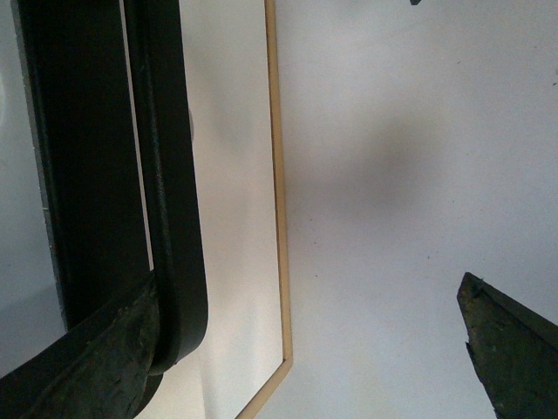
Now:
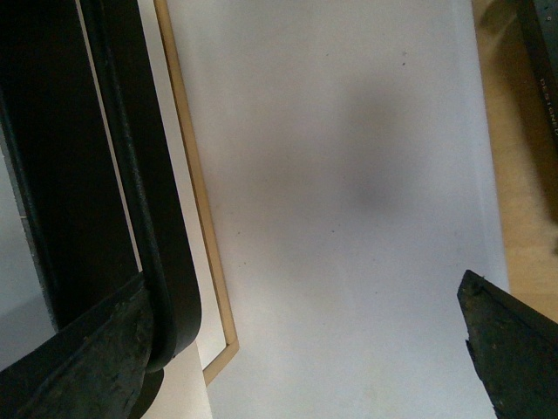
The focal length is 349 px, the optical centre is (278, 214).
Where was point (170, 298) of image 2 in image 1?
on the gripper
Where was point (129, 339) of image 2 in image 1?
on the gripper
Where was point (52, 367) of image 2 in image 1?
on the gripper
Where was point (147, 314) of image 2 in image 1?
on the gripper
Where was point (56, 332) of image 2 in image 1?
on the gripper
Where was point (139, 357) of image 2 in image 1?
on the gripper
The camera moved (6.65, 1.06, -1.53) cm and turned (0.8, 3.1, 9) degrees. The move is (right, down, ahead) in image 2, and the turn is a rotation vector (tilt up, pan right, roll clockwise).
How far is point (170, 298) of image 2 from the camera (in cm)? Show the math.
Match in image 1: it moves with the camera, so can't triangulate
Estimated depth: about 9.2 cm
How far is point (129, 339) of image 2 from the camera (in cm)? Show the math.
Match in image 1: it moves with the camera, so can't triangulate
Estimated depth: about 8.2 cm
